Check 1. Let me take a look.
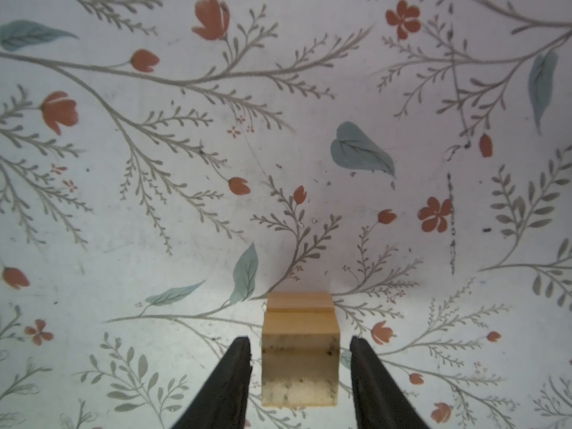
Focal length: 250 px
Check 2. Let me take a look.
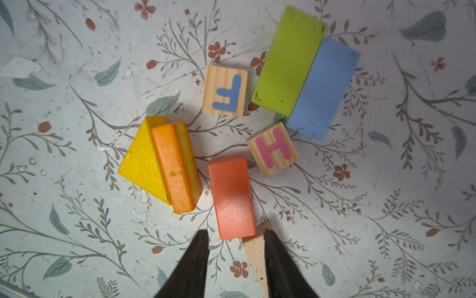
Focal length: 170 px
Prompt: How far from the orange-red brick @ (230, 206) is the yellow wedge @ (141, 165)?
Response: As the crow flies, the yellow wedge @ (141, 165) to the orange-red brick @ (230, 206) is 6.9 centimeters.

